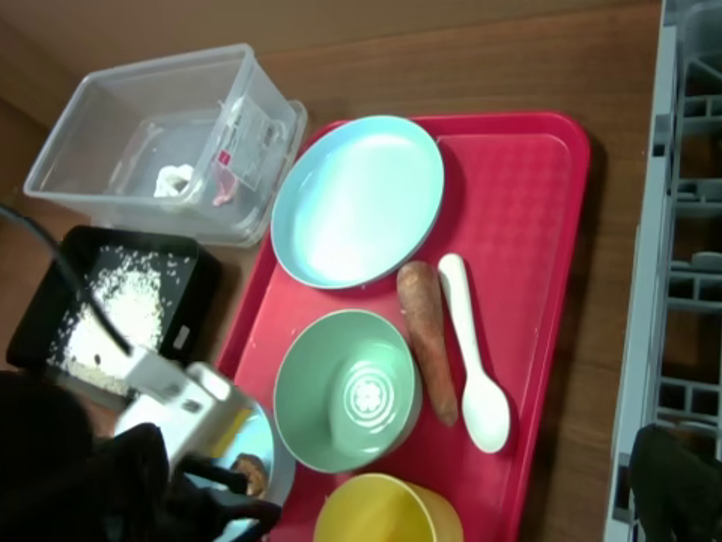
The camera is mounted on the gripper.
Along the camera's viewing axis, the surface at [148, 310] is 0.575 meters out.
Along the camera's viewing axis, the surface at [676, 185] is 0.303 meters out.
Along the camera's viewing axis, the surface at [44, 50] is 0.868 meters out.
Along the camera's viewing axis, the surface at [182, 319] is 0.503 meters out.
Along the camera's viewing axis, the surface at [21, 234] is 0.808 meters out.
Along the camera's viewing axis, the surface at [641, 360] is 0.223 meters out.
